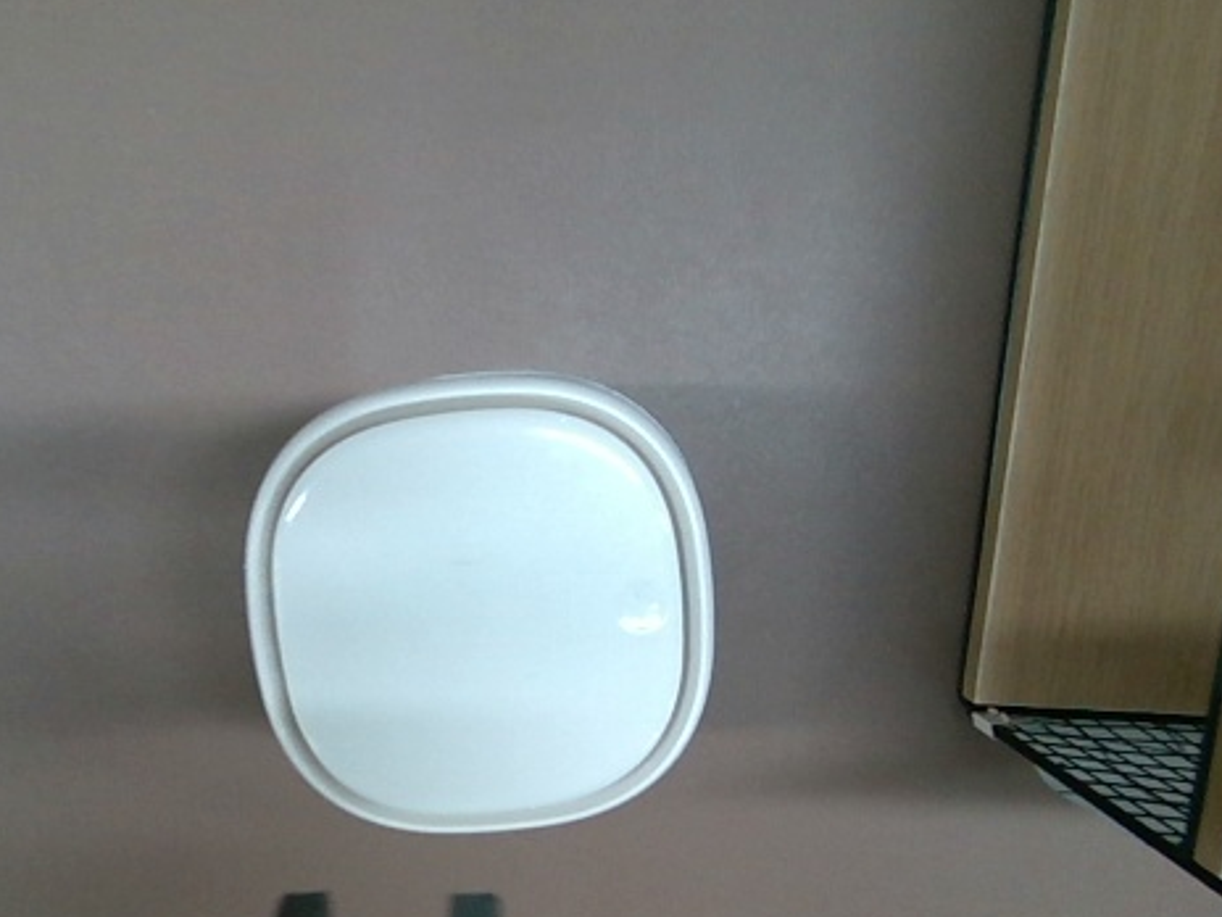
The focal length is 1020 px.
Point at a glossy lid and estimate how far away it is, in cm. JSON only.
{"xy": [483, 599], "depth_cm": 28.3}
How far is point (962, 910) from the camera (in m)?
0.441
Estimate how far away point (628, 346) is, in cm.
40.1
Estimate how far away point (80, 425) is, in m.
0.415
